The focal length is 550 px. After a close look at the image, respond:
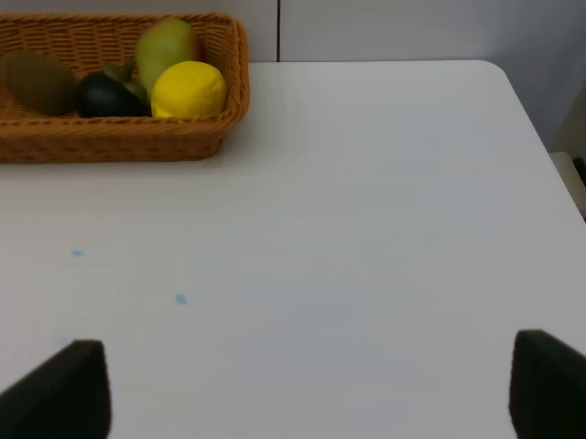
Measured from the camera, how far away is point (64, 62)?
62.0 centimetres

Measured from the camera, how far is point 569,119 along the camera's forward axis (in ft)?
2.48

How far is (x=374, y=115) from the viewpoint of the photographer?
60.6 centimetres

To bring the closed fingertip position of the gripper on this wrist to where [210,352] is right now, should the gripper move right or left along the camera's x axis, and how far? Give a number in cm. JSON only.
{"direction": "left", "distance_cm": 6.5}

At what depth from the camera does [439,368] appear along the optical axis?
400 millimetres

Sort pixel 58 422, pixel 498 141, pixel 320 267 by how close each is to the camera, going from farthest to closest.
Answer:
pixel 498 141
pixel 320 267
pixel 58 422

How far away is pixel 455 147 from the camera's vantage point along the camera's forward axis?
0.57 meters

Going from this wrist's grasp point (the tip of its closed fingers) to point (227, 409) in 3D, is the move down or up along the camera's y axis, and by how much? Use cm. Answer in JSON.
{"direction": "down", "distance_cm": 9.5}

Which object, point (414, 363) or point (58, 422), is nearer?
point (58, 422)

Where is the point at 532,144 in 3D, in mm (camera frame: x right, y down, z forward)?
(249, -82, 579)

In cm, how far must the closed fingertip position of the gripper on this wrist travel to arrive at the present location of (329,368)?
28.8

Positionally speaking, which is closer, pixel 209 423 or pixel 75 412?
pixel 75 412

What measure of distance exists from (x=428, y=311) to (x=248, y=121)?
11.23 inches

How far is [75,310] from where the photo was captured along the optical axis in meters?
0.43

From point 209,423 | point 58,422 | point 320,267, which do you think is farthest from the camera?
point 320,267

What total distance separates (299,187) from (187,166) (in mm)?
113

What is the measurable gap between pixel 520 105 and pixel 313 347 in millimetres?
395

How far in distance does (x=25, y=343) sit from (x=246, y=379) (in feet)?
0.54

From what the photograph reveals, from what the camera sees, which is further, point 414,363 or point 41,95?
point 41,95

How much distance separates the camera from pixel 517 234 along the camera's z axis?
492mm

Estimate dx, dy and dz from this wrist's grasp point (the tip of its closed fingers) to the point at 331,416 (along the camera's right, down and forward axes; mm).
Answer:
(22, 99, 253)

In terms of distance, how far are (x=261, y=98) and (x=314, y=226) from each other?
0.665 feet

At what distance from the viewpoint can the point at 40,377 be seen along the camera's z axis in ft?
0.32

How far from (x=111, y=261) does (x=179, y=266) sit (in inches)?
2.22

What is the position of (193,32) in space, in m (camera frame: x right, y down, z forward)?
(-0.102, -0.196, 0.570)

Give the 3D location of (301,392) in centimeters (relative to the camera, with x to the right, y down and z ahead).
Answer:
(0.6, 11.7, 38.4)

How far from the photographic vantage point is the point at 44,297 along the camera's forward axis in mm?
433
